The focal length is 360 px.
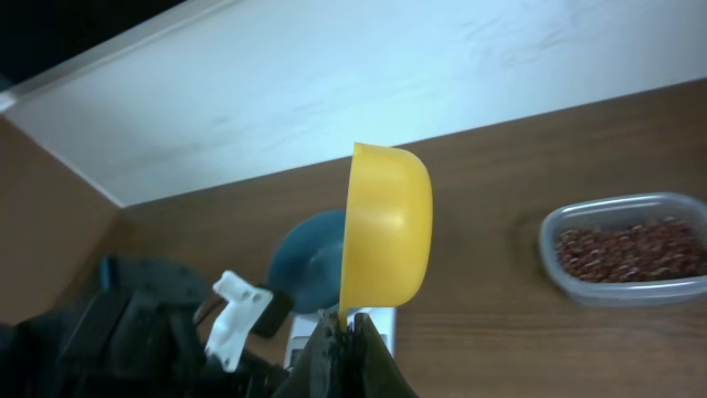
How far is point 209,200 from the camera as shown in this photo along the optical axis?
917 millimetres

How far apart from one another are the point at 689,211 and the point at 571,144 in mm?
237

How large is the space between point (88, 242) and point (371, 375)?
1177 millimetres

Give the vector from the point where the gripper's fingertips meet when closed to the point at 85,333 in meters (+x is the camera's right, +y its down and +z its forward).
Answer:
(-0.151, 0.042, 0.108)

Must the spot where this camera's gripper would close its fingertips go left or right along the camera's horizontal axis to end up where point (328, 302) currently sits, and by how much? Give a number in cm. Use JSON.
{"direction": "left", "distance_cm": 3.1}

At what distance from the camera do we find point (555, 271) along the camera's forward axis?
39.1 centimetres

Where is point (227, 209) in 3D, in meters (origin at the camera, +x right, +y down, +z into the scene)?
(-0.295, 0.027, 0.856)

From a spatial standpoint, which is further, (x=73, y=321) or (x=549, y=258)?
(x=549, y=258)

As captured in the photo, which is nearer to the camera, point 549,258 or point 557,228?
point 549,258

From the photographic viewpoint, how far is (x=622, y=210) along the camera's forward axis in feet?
1.361

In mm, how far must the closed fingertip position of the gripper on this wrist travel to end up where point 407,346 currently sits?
413

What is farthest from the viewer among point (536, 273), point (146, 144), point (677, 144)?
point (146, 144)

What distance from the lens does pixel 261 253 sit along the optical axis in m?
0.700

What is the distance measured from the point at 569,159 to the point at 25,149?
120.5 centimetres

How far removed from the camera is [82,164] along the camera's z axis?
3.198ft

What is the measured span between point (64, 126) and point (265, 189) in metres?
0.530

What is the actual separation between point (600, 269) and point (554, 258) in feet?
0.169

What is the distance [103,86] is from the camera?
77.0 centimetres

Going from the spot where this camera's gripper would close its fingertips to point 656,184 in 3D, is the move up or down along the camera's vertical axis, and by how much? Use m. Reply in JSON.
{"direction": "up", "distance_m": 0.055}

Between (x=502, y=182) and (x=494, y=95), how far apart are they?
174 millimetres

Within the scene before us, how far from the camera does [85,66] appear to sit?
2.423 feet

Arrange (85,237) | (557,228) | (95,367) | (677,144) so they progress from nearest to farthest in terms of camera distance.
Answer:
(95,367) → (557,228) → (677,144) → (85,237)

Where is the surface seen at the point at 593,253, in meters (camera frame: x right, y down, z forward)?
(0.281, 0.064, 0.411)

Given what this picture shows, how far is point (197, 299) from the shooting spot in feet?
0.782

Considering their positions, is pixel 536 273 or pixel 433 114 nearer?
pixel 536 273

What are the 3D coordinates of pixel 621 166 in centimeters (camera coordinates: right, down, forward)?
(40.3, -4.8, 52.8)

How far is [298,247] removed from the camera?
55.6 centimetres
